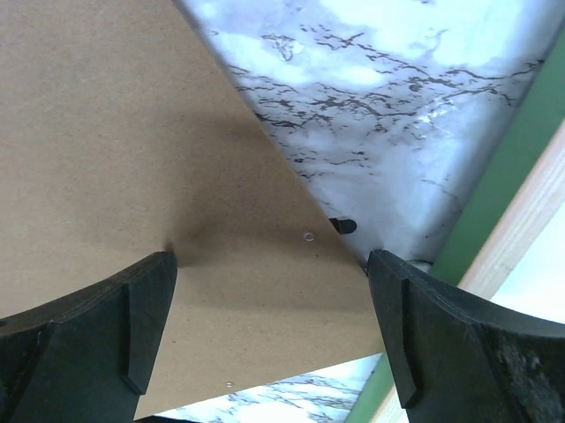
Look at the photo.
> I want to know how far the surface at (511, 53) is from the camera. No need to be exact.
10 centimetres
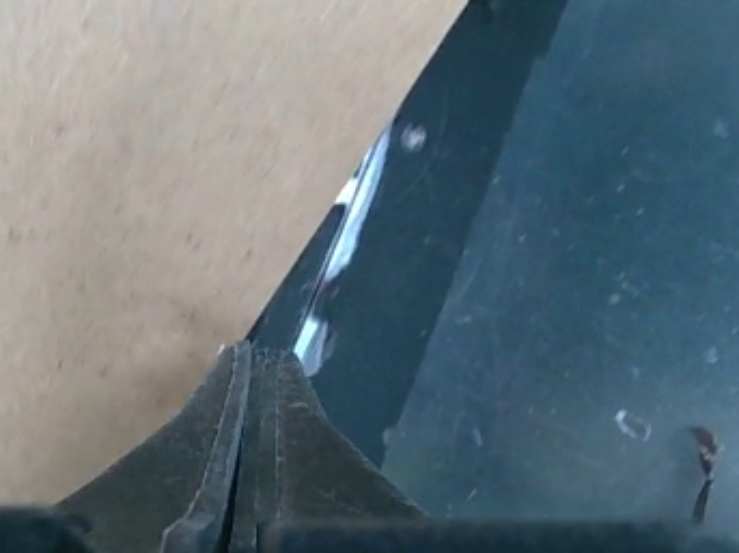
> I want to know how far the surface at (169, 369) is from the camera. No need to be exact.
15 centimetres
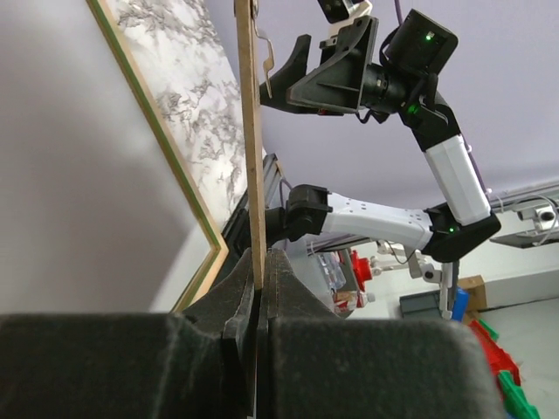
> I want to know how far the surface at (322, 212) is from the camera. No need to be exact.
58 centimetres
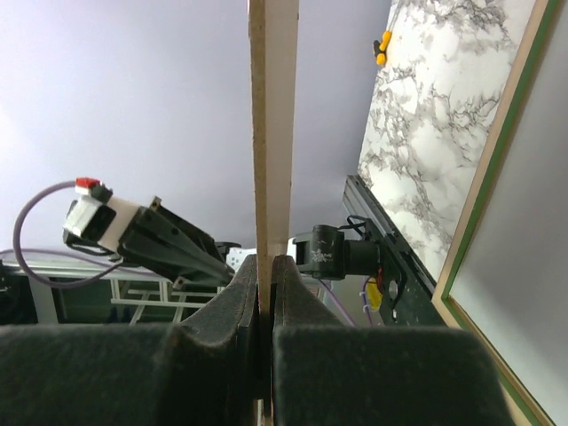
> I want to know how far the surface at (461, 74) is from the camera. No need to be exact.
41 centimetres
